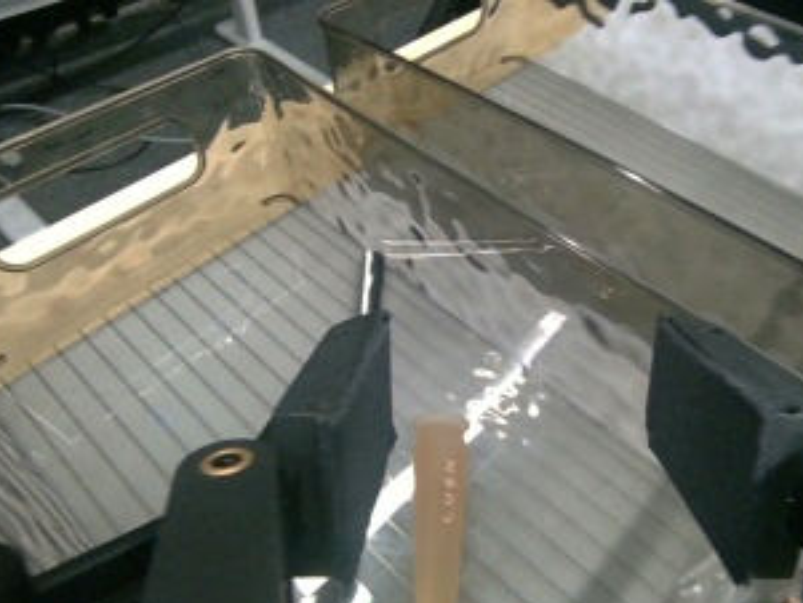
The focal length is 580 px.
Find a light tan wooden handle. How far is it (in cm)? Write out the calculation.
Location: (438, 430)
Edge pixels: (417, 528), (462, 528)
Size in the image = 462 - 417 = 45 px
Physical size ≈ 1.4 cm
Depth = focal length · physical size / size in the image = 580 · 1.4 / 45 = 18.0 cm
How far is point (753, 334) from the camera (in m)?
0.193
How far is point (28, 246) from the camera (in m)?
0.208
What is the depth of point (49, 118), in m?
1.325
